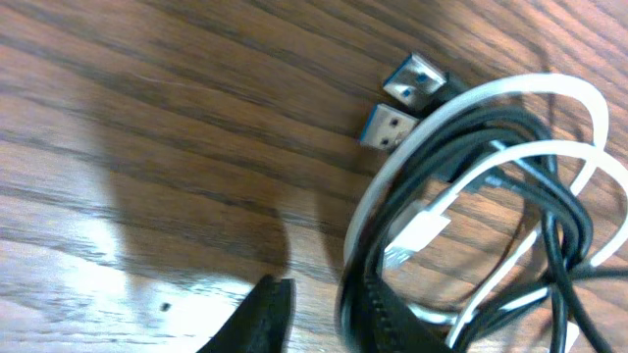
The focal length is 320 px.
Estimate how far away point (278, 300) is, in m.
0.09
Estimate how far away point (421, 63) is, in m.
0.09
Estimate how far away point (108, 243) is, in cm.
8.3
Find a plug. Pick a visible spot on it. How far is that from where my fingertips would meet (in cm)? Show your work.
Where the fingertips would meet: at (313, 289), depth ≈ 9.5 cm
Plug: at (391, 124), depth ≈ 9.6 cm
Forward = object depth − fingertip depth = 9.6 − 9.5 = 0.1 cm
Right of the fingertips ≈ 2.3 cm
Down from the fingertips ≈ -5.0 cm
Distance = √(forward² + right² + down²) = √(0.1² + 2.3² + (-5.0)²) = 5.5 cm
